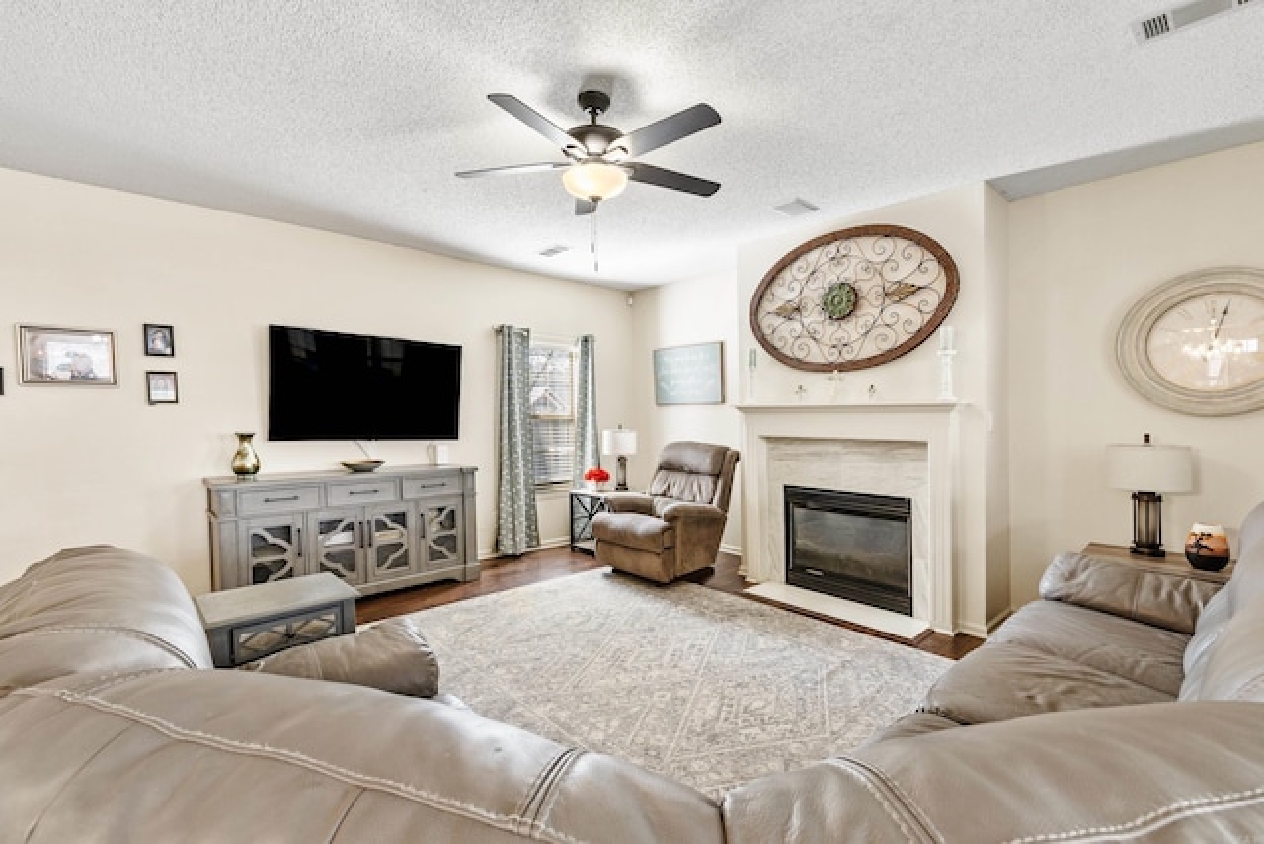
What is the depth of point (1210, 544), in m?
2.584
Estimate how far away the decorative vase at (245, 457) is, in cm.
367.6
